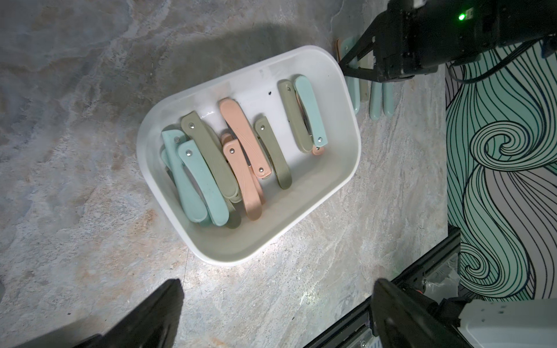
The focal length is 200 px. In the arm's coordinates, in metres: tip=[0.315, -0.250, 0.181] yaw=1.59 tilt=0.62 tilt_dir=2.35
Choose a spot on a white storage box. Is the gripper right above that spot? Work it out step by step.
White storage box: at (221, 245)
Going straight down, the gripper lands at: (217, 217)
Offset right in the picture ≈ 0.001 m
Offset up in the picture ≈ -0.027 m
Picture right, in the arm's axes = (cos(yaw), sin(yaw)) = (cos(1.59), sin(1.59)) = (-0.019, 1.000)
Picture up, in the arm's axes = (-sin(yaw), cos(yaw)) = (-1.000, -0.019)
Move = offset right * picture right + offset up * picture up = 0.001 * (-0.019, 1.000) + (-0.027) * (-1.000, -0.019) = (0.027, 0.002) m
Goal = tip + move = (0.315, -0.250) + (0.027, 0.002) = (0.342, -0.248) m
Length of the move = sqrt(0.027^2 + 0.002^2) = 0.027 m
Lined up (within 0.02 m)? 0.027 >= 0.02, so no
